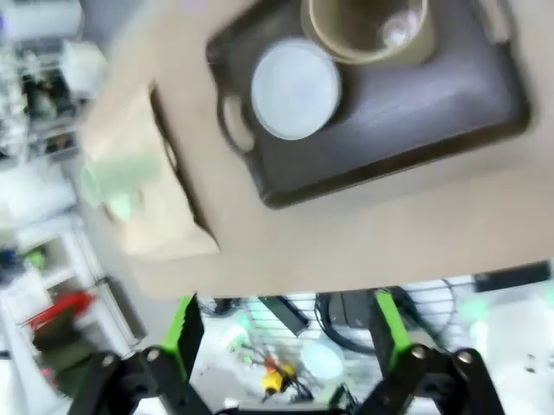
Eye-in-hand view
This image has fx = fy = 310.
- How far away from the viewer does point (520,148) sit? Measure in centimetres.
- 27.4 cm.
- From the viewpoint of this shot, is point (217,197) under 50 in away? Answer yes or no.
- Yes.
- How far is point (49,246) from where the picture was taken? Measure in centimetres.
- 320.7 cm.
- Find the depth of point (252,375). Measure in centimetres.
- 98.7 cm.
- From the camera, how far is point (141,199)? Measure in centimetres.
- 70.6 cm.
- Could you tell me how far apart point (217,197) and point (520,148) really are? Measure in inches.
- 19.1 in.
